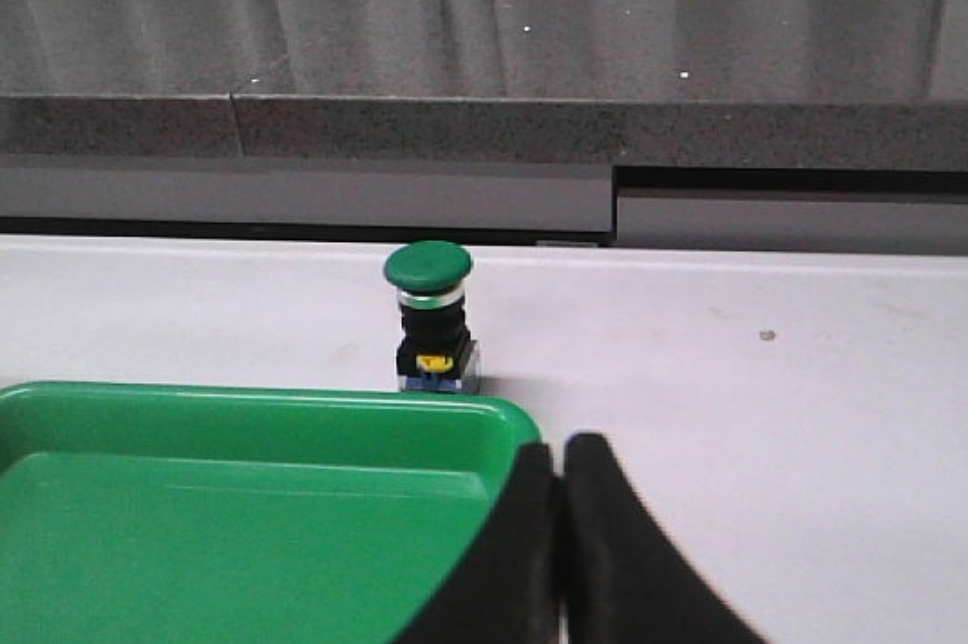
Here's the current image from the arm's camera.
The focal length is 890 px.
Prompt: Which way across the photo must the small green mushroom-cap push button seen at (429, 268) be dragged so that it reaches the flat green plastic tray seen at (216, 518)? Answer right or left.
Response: left

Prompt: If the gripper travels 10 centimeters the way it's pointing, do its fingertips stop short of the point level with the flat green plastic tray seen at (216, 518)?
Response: Yes

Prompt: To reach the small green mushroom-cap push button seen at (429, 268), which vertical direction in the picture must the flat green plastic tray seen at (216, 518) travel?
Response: up

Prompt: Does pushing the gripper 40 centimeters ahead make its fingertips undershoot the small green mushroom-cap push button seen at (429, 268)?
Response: No

